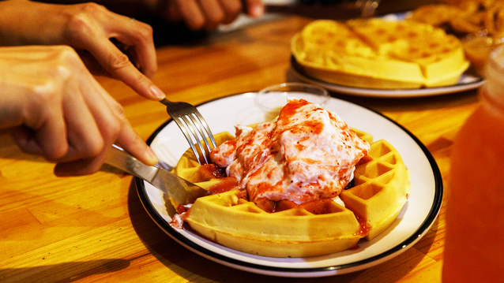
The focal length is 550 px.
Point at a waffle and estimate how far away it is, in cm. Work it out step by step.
Position in the image: (304, 220)
Endpoints: (189, 223), (407, 198)
Apparent span = √((407 - 189)² + (223 - 198)²) = 219 px
Real span ≈ 16.1 cm
Depth = focal length × real span / apparent span = 550 × 16.1 / 219 = 40.4 cm
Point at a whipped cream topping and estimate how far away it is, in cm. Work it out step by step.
Position in the image: (293, 155)
Endpoints: (216, 163), (369, 146)
Apparent span = √((369 - 216)² + (163 - 146)²) = 154 px
Real span ≈ 12.0 cm
Depth = focal length × real span / apparent span = 550 × 12.0 / 154 = 42.9 cm
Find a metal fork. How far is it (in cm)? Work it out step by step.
Position in the image: (192, 128)
Endpoints: (166, 98), (210, 161)
Apparent span = √((210 - 166)² + (161 - 98)²) = 77 px
Real span ≈ 6.9 cm
Depth = focal length × real span / apparent span = 550 × 6.9 / 77 = 49.3 cm
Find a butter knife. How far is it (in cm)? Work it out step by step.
Position in the image: (156, 177)
Endpoints: (108, 154), (209, 194)
Apparent span = √((209 - 108)² + (194 - 154)²) = 109 px
Real span ≈ 8.1 cm
Depth = focal length × real span / apparent span = 550 × 8.1 / 109 = 40.9 cm
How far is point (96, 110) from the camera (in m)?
0.345
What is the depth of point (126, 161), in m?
0.385
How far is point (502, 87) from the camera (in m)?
0.292
